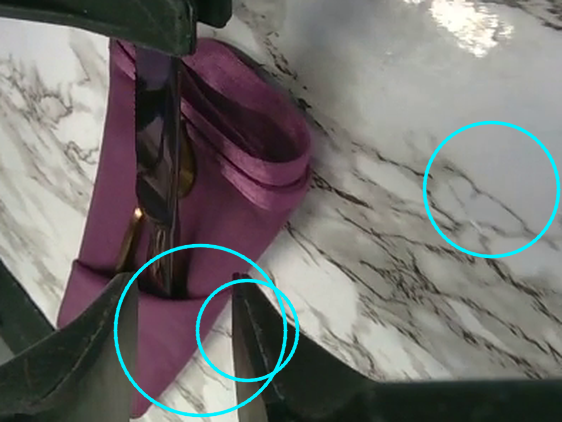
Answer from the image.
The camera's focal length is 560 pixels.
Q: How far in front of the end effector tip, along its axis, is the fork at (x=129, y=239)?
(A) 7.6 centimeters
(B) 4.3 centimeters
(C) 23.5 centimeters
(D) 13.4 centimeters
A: A
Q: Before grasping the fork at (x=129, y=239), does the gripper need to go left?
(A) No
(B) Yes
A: B
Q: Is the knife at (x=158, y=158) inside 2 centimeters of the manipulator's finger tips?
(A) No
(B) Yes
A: A
